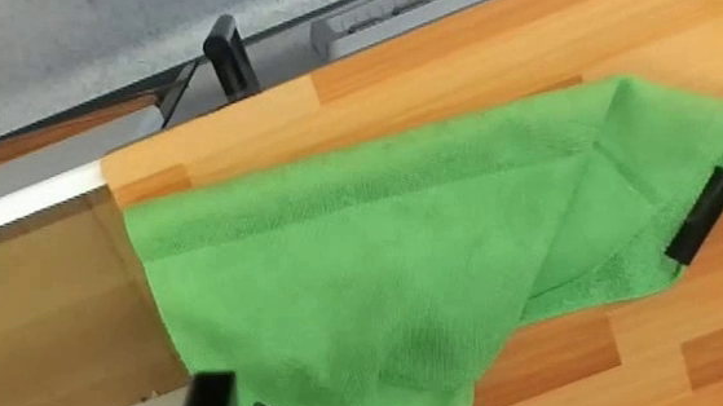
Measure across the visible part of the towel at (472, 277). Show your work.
Physical size ≈ 24.3 cm
Opposite edges: (180, 357), (689, 218)
Apparent size = √((689 - 180)² + (357 - 218)²) = 528 px
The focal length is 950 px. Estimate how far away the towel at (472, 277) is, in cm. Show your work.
Depth = focal length · physical size / apparent size = 950 · 24.3 / 528 = 43.7 cm
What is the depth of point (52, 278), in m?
0.551
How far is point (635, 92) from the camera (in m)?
0.414
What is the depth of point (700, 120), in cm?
42.2
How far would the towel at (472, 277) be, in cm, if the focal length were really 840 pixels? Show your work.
Depth = focal length · physical size / apparent size = 840 · 24.3 / 528 = 38.7 cm
